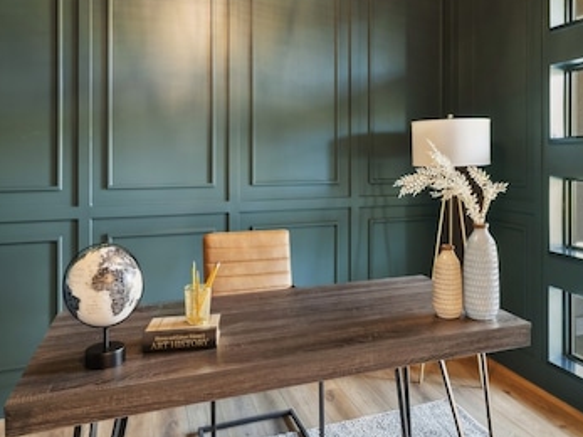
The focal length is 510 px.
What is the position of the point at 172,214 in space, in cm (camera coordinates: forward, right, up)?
(299, -65, 4)

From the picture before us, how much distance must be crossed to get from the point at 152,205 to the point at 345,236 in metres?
1.17

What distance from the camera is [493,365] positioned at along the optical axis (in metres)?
3.10

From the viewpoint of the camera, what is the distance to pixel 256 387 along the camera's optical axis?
4.42 ft

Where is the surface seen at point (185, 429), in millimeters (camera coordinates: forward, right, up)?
(2607, -470, -973)

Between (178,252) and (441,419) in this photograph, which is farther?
(178,252)

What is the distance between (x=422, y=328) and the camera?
5.05 feet

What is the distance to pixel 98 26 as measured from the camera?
9.12ft

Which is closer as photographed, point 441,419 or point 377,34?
point 441,419

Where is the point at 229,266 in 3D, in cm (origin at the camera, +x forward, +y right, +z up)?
(223, -24, -19)

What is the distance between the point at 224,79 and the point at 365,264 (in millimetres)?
1460

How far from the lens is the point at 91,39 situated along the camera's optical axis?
2.78m

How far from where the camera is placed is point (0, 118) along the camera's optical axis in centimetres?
274

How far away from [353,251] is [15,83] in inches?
81.9

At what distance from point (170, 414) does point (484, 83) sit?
2611mm

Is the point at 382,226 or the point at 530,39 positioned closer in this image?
the point at 530,39

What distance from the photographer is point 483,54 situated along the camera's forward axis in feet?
10.1

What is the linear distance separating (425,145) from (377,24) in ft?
3.40

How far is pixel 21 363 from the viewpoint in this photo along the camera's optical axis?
9.50ft

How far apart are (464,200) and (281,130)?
1.73 metres

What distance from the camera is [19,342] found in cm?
288
